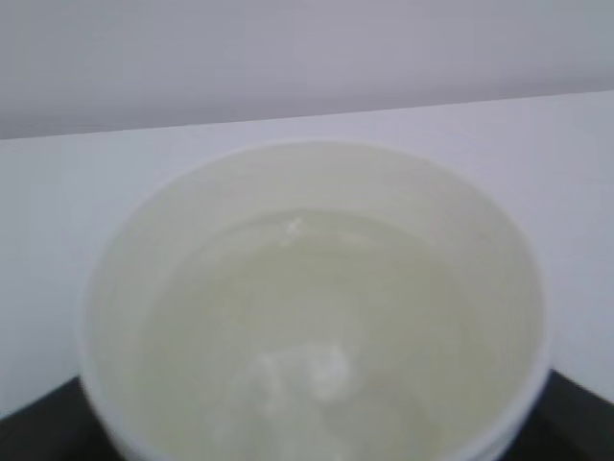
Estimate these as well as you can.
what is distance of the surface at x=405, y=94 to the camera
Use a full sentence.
Relative to the camera, the surface at x=405, y=94 sits at a depth of 32.5 centimeters.
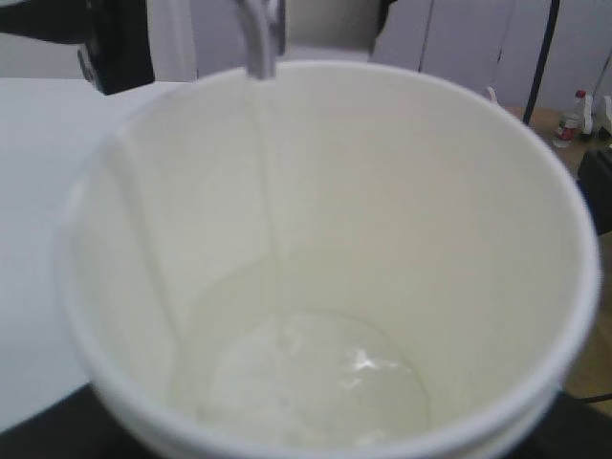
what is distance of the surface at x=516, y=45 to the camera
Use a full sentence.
Relative to the camera, the surface at x=516, y=45 sits at a depth of 134.3 centimeters.
